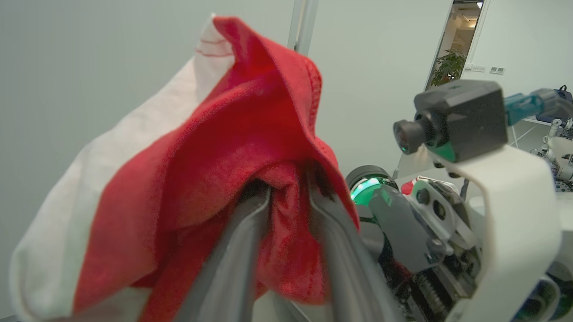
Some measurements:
* **line length the point at [435, 25] to the point at [150, 67] (cm):** 133.6
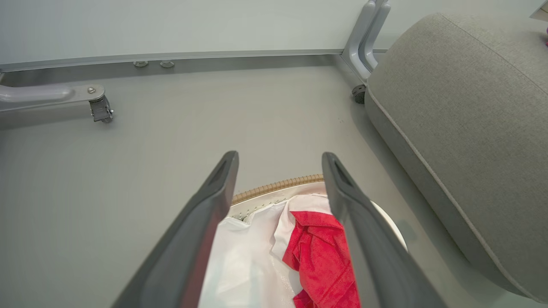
* **line length the point at [338, 124] to the point at [285, 76] (cm):** 24.0
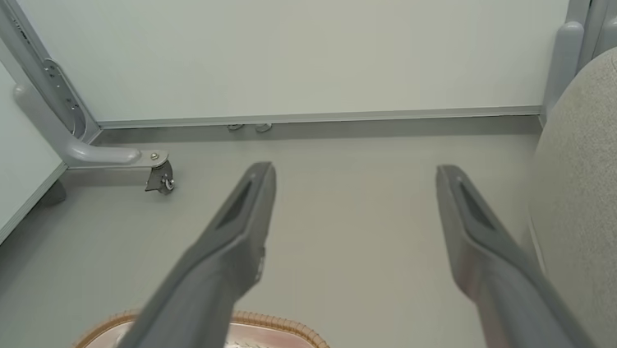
* **line length the point at [491, 34] to the point at [266, 30] (cm):** 37.9
